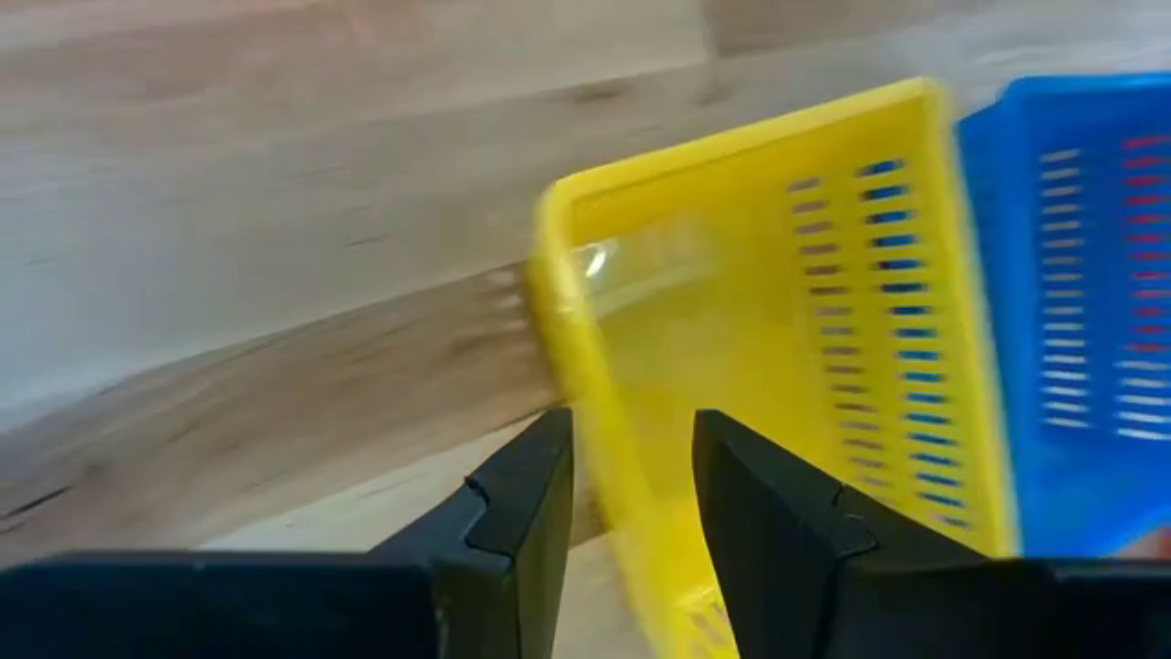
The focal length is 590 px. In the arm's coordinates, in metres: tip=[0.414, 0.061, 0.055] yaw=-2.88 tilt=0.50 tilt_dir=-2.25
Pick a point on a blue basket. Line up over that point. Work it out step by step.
Blue basket: at (1067, 147)
Where the gripper would land: (528, 387)
Gap right in the picture ≈ 0.215 m
Gap up in the picture ≈ 0.085 m
Picture right, in the arm's axes = (cos(yaw), sin(yaw)) = (cos(-2.88), sin(-2.88)) = (-0.966, -0.259)
Picture up, in the arm's axes = (-sin(yaw), cos(yaw)) = (0.259, -0.966)
Move = gap right * picture right + gap up * picture up = 0.215 * (-0.966, -0.259) + 0.085 * (0.259, -0.966) = (-0.186, -0.138) m
Target = tip + move = (0.414, 0.061) + (-0.186, -0.138) = (0.228, -0.077) m
Distance to move = sqrt((-0.186)^2 + (-0.138)^2) = 0.232 m
Already lined up (within 0.02 m)? 0.232 >= 0.02, so no
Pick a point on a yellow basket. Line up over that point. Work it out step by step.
Yellow basket: at (754, 275)
Where the gripper would land: (528, 387)
Gap right in the picture ≈ 0.075 m
Gap up in the picture ≈ 0.033 m
Picture right, in the arm's axes = (cos(yaw), sin(yaw)) = (cos(-2.88), sin(-2.88)) = (-0.966, -0.259)
Picture up, in the arm's axes = (-sin(yaw), cos(yaw)) = (0.259, -0.966)
Move = gap right * picture right + gap up * picture up = 0.075 * (-0.966, -0.259) + 0.033 * (0.259, -0.966) = (-0.064, -0.051) m
Target = tip + move = (0.414, 0.061) + (-0.064, -0.051) = (0.350, 0.010) m
Distance to move = sqrt((-0.064)^2 + (-0.051)^2) = 0.082 m
Already lined up (within 0.02 m)? 0.082 >= 0.02, so no
